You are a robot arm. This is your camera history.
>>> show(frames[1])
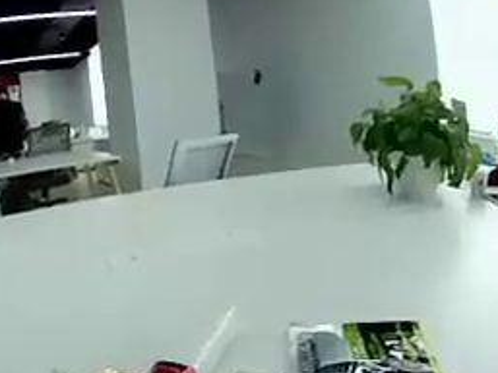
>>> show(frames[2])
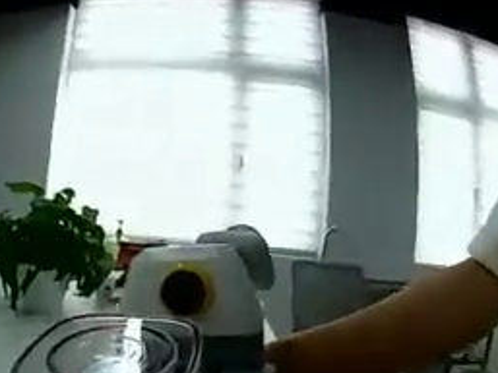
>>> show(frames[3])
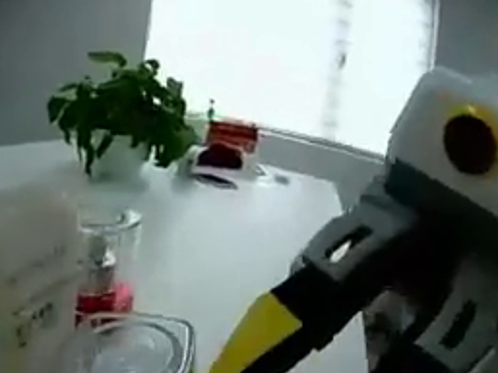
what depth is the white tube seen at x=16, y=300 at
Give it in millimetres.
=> 104
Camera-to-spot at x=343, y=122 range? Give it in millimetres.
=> 2376
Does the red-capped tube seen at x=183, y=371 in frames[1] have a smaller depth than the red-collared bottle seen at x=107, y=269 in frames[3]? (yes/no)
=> no
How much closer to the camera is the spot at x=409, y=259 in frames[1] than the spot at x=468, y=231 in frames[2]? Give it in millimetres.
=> 1993
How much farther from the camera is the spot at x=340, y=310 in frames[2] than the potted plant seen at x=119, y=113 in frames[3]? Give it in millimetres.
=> 914
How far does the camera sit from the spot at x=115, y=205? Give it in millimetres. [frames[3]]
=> 766
